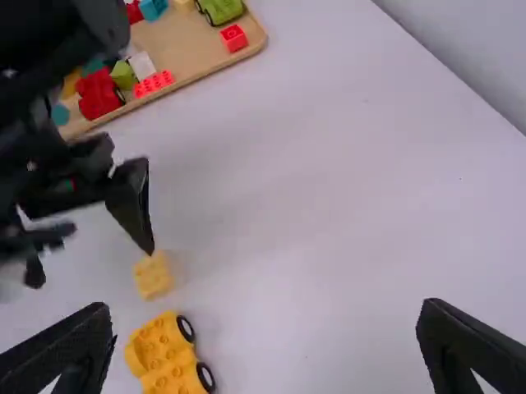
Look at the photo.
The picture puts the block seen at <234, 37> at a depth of nineteen inches.
